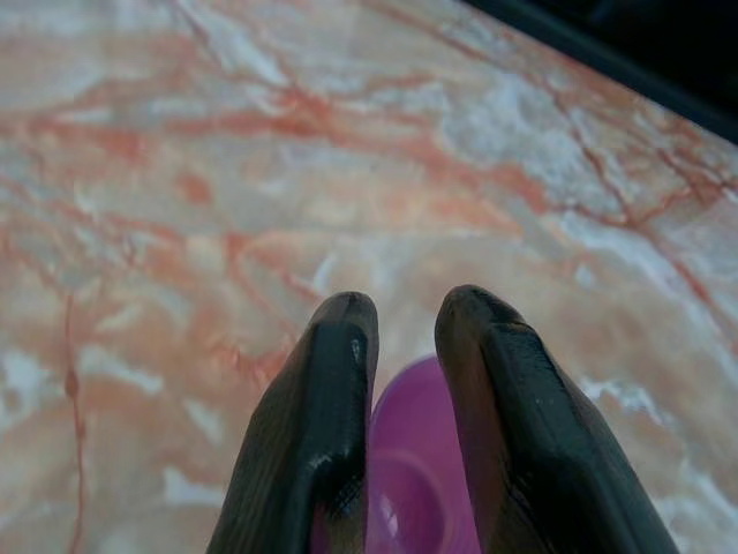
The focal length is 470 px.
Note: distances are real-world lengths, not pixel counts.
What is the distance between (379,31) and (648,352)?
40.0cm

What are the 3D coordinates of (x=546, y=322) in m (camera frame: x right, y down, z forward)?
(0.114, 0.030, 0.308)

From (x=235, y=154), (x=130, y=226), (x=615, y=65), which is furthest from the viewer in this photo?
(x=615, y=65)

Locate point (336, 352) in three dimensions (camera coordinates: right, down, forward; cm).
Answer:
(-0.6, 1.2, 7.1)

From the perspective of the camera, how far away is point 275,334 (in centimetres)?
23.8

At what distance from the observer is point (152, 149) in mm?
286

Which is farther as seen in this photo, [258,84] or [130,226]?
[258,84]

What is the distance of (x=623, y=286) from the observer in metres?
0.363

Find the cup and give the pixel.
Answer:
(415, 496)

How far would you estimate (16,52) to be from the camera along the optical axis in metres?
0.298

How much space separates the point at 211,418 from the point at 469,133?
0.332 m

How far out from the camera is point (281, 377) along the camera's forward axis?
71mm

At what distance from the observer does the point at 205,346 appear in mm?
222

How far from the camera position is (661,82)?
99.1cm

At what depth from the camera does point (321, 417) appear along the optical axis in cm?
6.1

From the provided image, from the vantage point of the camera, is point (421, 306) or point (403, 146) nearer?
point (421, 306)

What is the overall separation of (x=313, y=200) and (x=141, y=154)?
0.108 meters

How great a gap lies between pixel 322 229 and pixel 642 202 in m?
0.347
